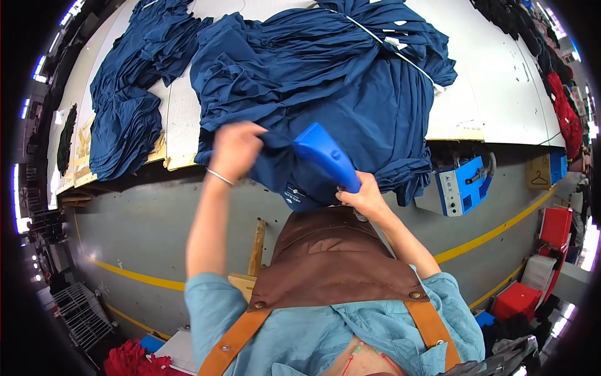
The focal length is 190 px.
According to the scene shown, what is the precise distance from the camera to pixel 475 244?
1.359 meters

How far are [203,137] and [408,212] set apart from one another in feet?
4.750

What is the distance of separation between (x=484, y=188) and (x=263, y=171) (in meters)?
1.206

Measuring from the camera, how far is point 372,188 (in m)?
0.349

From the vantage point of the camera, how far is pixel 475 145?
0.806 meters

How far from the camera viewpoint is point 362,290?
0.202 meters

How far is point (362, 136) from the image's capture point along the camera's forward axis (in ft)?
1.451

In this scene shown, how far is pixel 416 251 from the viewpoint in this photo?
330 millimetres

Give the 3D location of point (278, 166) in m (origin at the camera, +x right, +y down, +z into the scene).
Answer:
(-0.067, -0.032, 0.396)

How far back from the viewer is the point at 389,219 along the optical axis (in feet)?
1.133

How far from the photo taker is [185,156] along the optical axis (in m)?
0.524

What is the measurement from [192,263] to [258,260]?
65.5 cm

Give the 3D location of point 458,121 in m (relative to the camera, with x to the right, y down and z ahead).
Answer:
(0.549, -0.225, 0.532)

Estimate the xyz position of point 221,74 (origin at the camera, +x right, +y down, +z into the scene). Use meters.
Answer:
(-0.184, -0.222, 0.320)

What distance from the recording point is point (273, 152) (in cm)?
37.5

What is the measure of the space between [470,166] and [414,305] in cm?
100.3

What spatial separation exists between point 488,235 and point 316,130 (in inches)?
98.28

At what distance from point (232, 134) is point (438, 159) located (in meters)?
1.165
